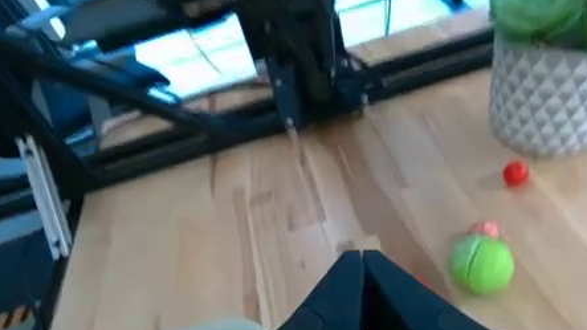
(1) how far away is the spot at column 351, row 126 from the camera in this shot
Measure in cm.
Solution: 60.1
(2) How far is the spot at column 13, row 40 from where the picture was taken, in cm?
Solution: 49.4
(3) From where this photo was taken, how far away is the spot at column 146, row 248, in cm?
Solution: 51.8
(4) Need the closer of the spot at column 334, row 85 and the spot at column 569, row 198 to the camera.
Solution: spot at column 569, row 198
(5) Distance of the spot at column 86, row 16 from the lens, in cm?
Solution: 102.8
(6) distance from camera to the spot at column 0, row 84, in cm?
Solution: 50.8
